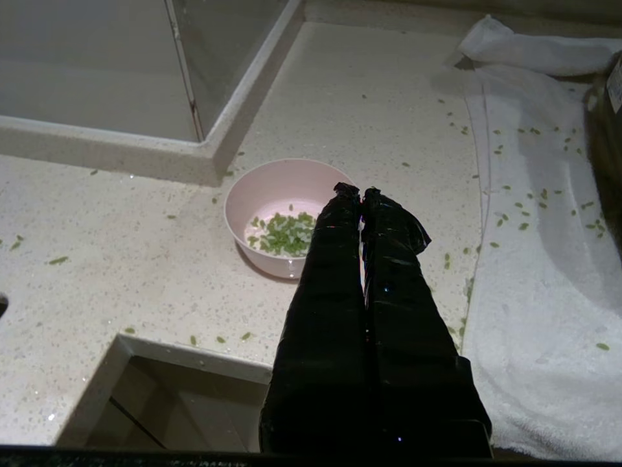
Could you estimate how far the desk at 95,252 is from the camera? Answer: Roughly 38.5 centimeters.
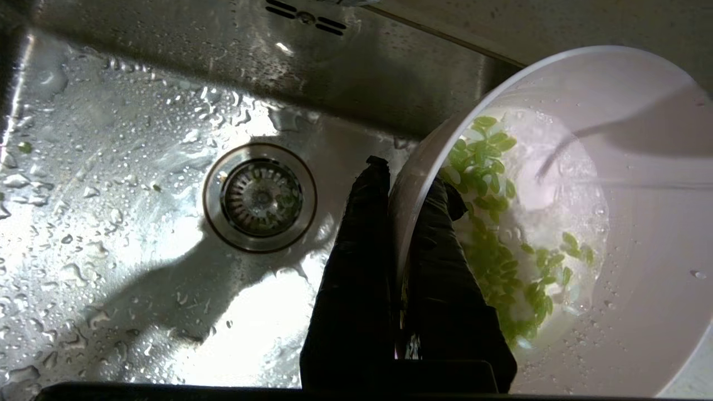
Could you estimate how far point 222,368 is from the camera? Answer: Roughly 40.2 centimeters.
